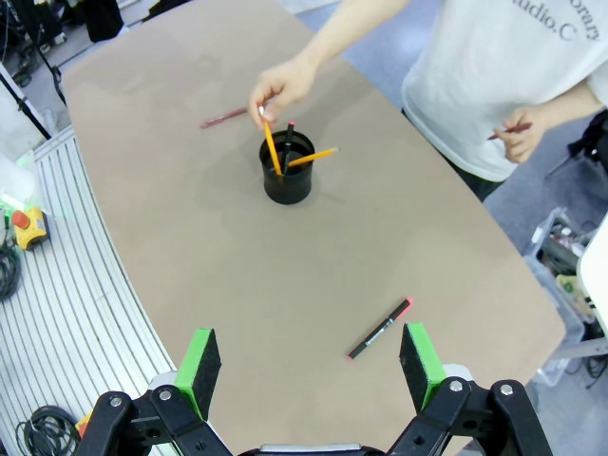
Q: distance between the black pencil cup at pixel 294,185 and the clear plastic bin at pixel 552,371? About 154.6 centimetres.
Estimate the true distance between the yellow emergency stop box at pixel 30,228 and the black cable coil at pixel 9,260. About 12.1 centimetres.
